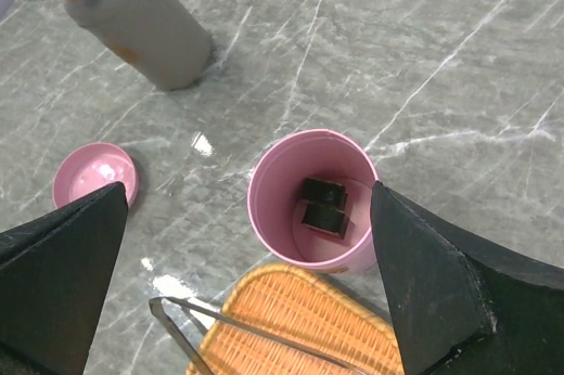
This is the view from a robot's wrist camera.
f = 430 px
### Would the grey cylinder remain out ahead of the end effector after it moves 60 cm forward?
1: No
2: Yes
1

### I need to line up with the pink round lunch box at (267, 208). How far sideways?
1.0 cm right

### Does reaching the orange woven tray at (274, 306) mean moving the hand left or right?
1: right
2: left
1

### What's the horizontal offset of the grey cylinder from the tool tip in this view?
1: 13.3 cm left
2: 13.3 cm right
1

### By how much should the gripper move forward to bring its tips level with the orange woven tray?
1: 7.0 cm
2: 4.3 cm
1

